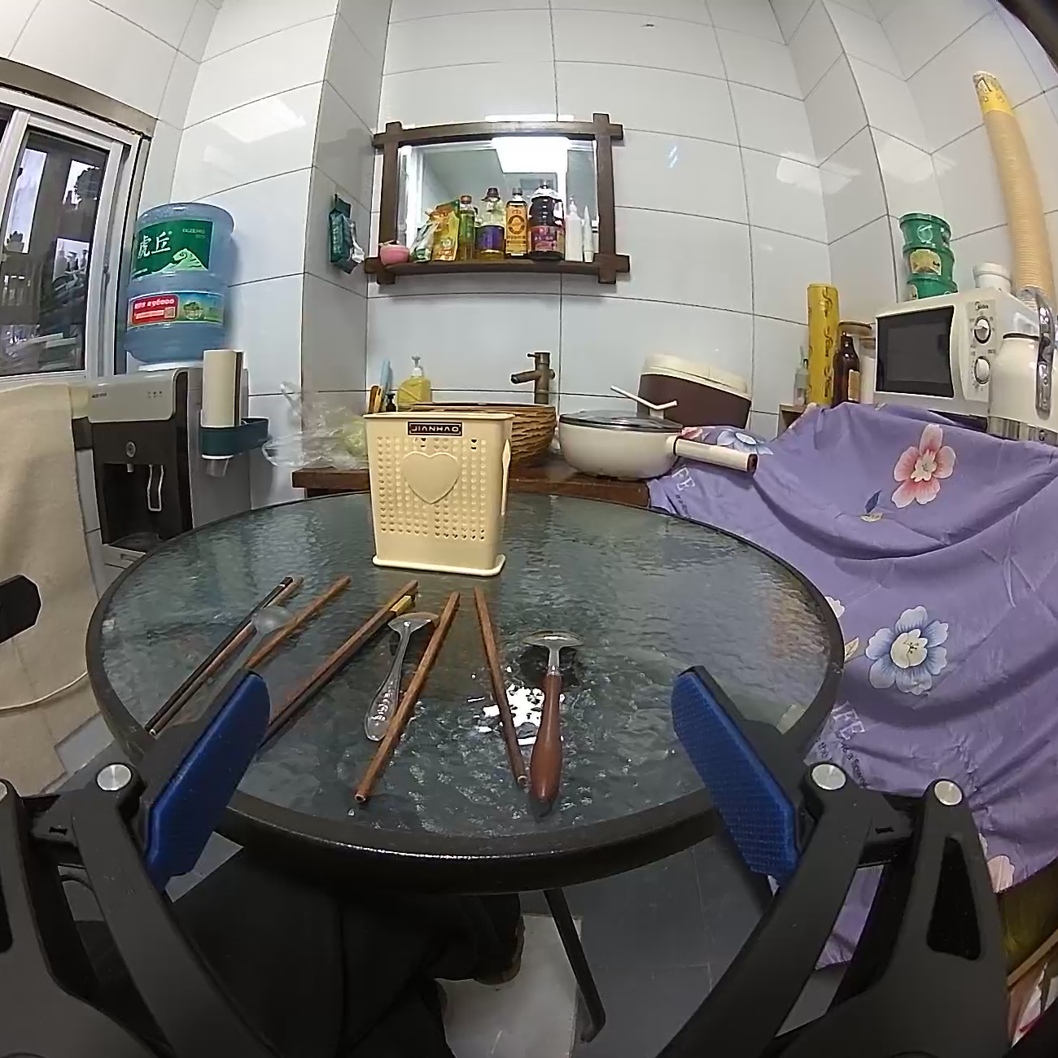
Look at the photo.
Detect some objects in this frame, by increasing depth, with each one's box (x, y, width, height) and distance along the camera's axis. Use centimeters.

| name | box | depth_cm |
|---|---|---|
| metal spoon | [524, 632, 58, 182] | 22.3 |
| metal spoon | [365, 612, 73, 129] | 27.6 |
| wooden chopstick | [146, 576, 158, 160] | 43.1 |
| wooden chopstick | [264, 580, 154, 162] | 43.5 |
| cream plastic utensil holder | [365, 412, 148, 164] | 47.8 |
| blue water jug | [125, 203, 109, 166] | 87.0 |
| paper towel roll | [200, 349, 42, 78] | 92.0 |
| brown wicker basket | [413, 403, 144, 61] | 109.4 |
| yellow soap bottle | [396, 356, 36, 55] | 141.0 |

